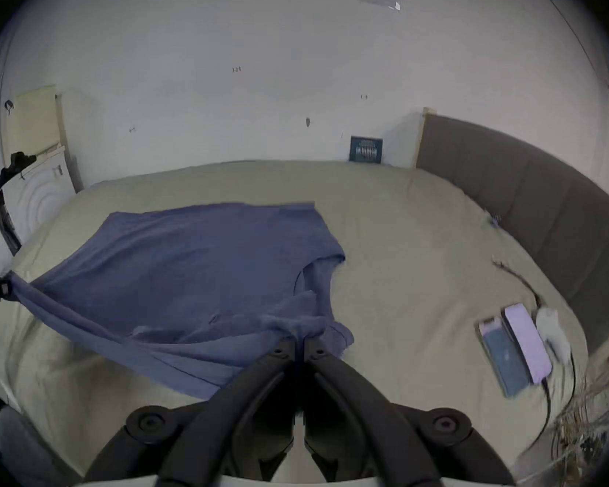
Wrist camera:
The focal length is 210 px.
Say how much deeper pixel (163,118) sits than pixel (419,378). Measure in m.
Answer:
0.597 m
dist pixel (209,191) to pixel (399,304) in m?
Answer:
0.613 m
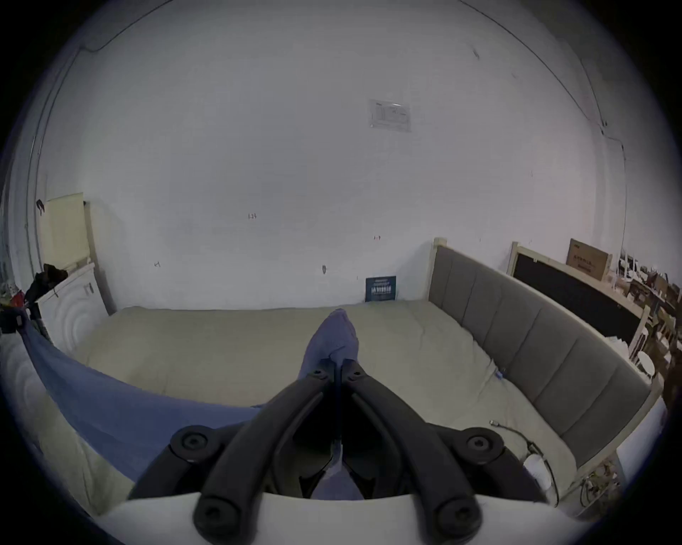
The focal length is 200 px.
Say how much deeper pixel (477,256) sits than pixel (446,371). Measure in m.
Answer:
0.576 m
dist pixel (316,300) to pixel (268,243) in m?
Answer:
0.389 m
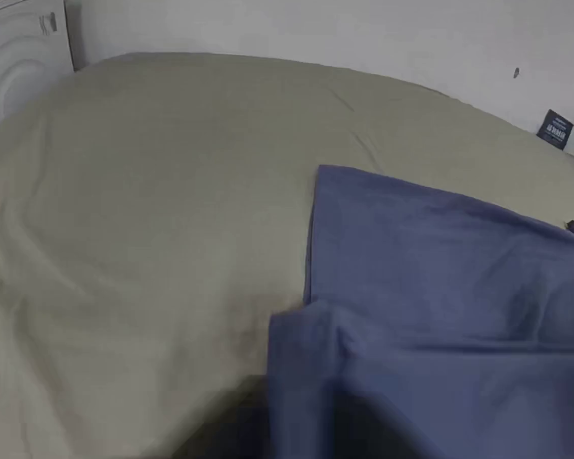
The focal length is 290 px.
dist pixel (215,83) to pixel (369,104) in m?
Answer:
0.316 m
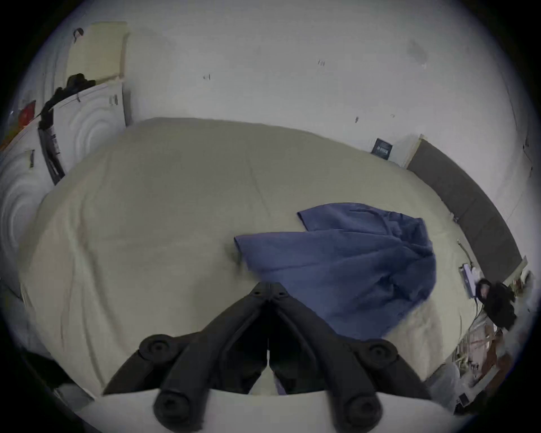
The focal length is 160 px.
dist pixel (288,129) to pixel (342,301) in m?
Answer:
0.901 m
